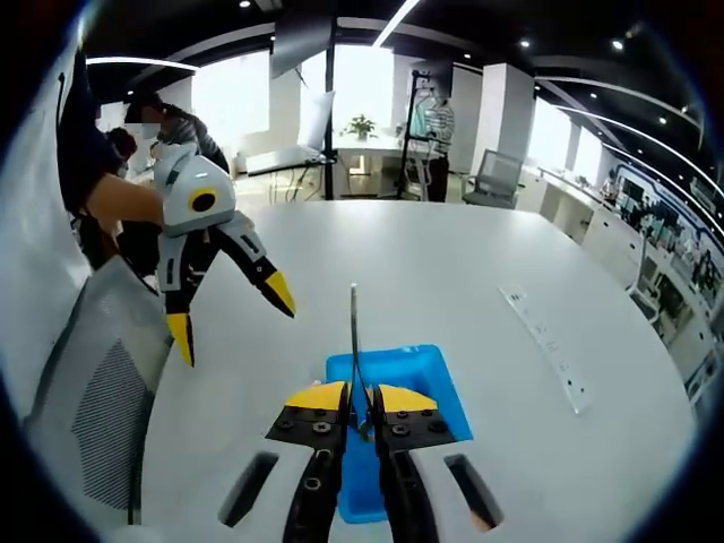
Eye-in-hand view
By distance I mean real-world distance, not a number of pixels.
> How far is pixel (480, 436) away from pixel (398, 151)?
Around 2152 millimeters, point to point.
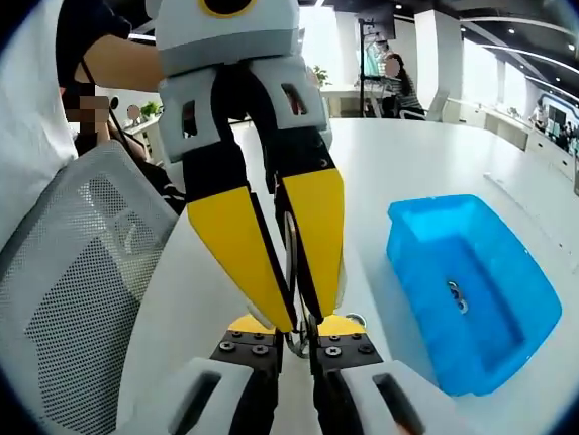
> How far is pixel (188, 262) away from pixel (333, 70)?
Around 4105 millimeters, point to point.
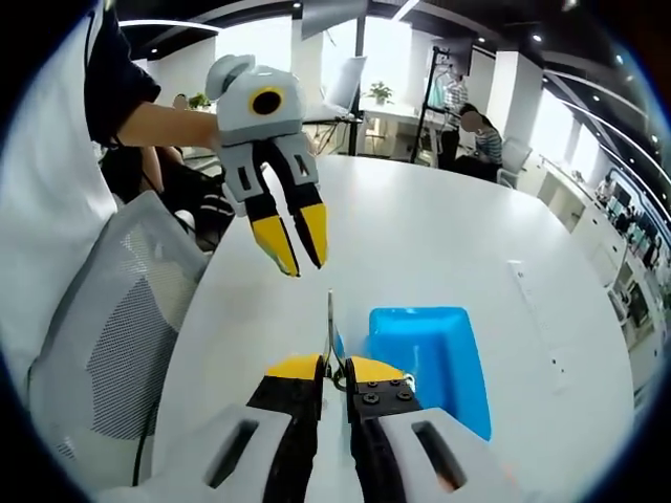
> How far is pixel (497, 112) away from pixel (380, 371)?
Around 4492 millimeters, point to point.
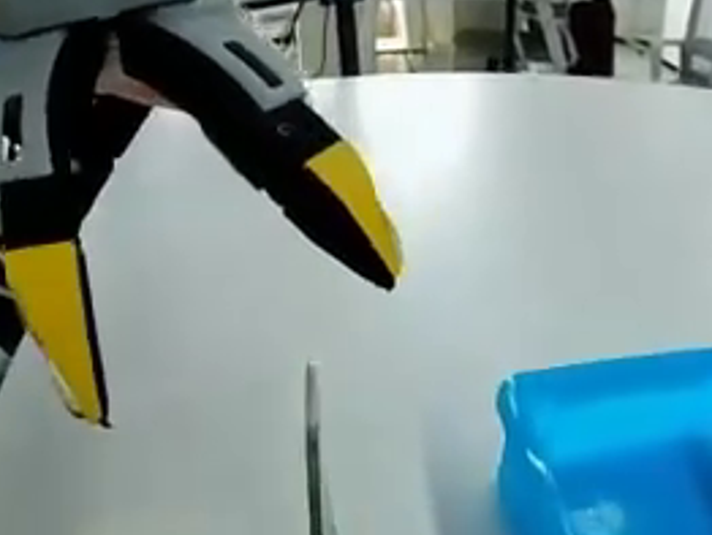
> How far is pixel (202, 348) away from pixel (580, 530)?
Around 204 millimeters, point to point.
